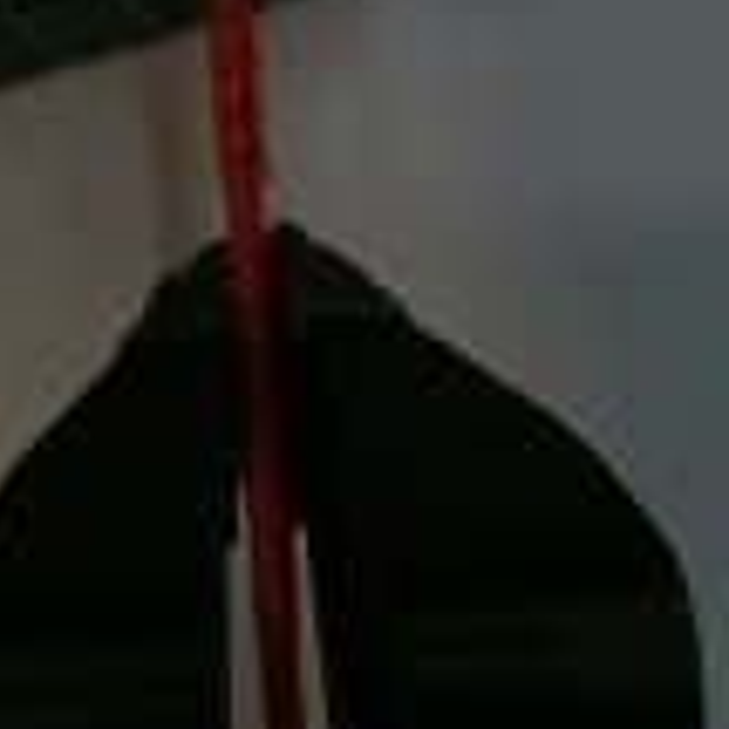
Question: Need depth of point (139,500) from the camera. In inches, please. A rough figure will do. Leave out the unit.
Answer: 3

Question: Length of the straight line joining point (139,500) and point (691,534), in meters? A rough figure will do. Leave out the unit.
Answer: 0.15

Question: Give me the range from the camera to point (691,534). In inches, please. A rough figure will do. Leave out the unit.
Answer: 8

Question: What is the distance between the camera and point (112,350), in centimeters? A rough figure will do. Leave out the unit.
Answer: 23

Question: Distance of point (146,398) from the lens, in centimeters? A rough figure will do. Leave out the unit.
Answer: 10

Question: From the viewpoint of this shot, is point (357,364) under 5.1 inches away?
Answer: yep

